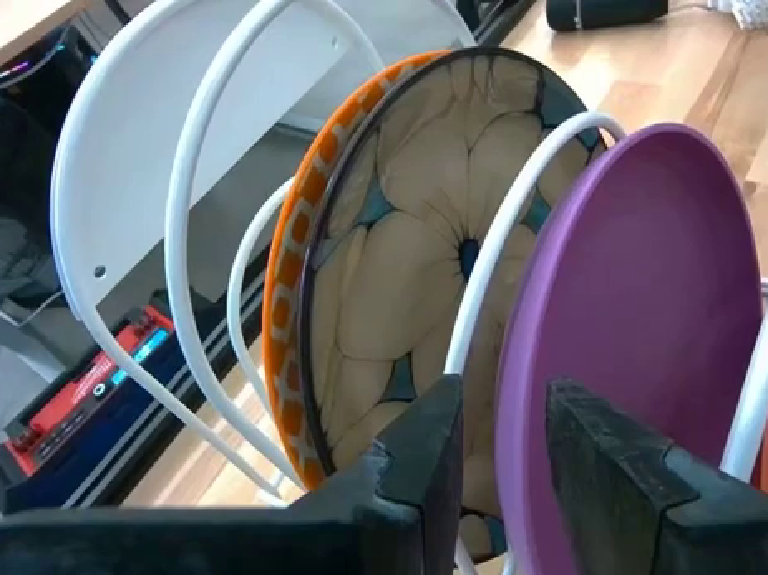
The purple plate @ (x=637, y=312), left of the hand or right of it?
Right

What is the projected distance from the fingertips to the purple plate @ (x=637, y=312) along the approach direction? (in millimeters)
Approx. 112 mm

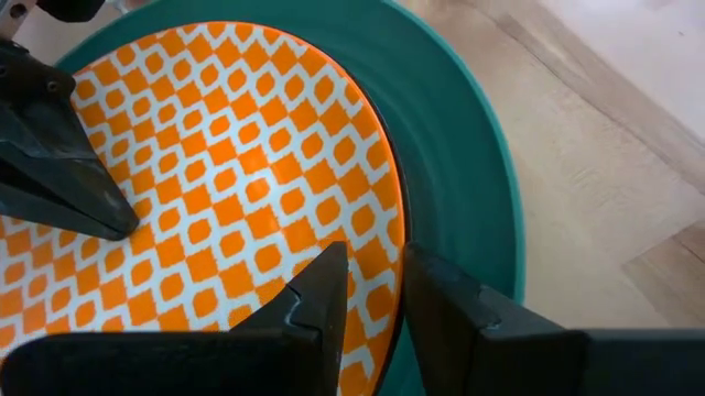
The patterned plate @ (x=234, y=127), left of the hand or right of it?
Left

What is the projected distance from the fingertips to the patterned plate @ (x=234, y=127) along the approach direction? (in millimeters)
Approx. 56 mm

